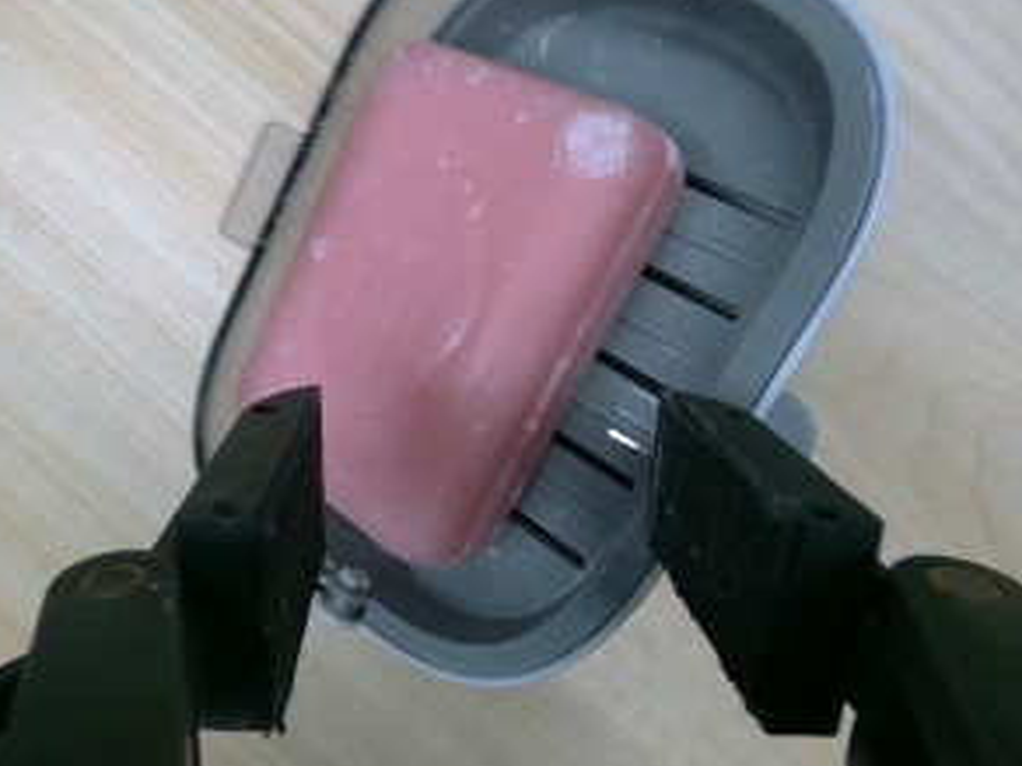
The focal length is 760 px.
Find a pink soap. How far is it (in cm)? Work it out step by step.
Position in the image: (460, 288)
Endpoints: (340, 513), (554, 85)
Apparent size = sqrt((554 - 340)^2 + (513 - 85)^2) = 479 px
Physical size: about 8.6 cm
Depth = focal length * physical size / apparent size = 760 * 8.6 / 479 = 13.6 cm
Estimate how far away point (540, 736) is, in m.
0.196
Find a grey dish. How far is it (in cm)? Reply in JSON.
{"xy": [803, 246], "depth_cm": 12.8}
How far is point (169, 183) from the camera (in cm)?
18.0
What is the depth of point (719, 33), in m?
0.139
